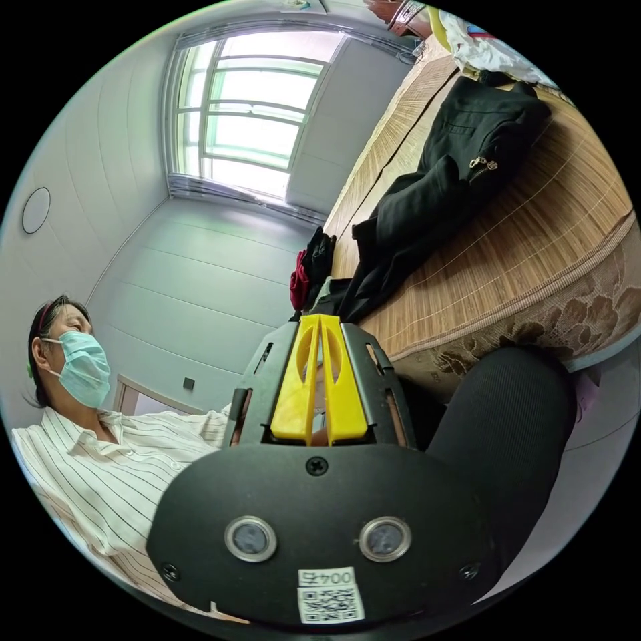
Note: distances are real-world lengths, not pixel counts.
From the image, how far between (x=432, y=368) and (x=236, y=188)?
10.356 feet

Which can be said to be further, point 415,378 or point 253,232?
point 253,232

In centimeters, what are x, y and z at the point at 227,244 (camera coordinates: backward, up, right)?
(-215.5, 110.1, -125.9)

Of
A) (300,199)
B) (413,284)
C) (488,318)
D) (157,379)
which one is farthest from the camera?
(300,199)

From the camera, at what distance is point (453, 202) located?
0.169 metres

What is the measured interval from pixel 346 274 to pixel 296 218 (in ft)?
7.703

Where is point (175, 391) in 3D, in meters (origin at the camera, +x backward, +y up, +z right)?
(-1.474, -0.643, -1.469)

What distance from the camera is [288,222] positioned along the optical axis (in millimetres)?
2584

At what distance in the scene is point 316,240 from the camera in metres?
1.028

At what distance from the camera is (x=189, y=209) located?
209.9cm

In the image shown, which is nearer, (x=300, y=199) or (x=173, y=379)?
(x=173, y=379)

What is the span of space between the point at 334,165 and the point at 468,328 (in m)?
2.547

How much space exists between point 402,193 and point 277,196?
9.421ft

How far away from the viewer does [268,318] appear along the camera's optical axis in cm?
202.9

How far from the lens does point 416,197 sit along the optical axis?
203 millimetres

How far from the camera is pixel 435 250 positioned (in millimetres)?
270

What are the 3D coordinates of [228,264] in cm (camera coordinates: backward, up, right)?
(-207.4, 77.3, -116.8)

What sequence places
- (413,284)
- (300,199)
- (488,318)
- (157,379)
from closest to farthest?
(488,318)
(413,284)
(157,379)
(300,199)

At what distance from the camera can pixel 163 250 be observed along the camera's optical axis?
5.972ft

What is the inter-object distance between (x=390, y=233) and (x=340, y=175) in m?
2.381

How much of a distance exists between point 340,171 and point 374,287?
2.337m

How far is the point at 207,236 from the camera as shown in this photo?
2092 millimetres

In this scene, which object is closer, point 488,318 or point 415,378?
point 488,318
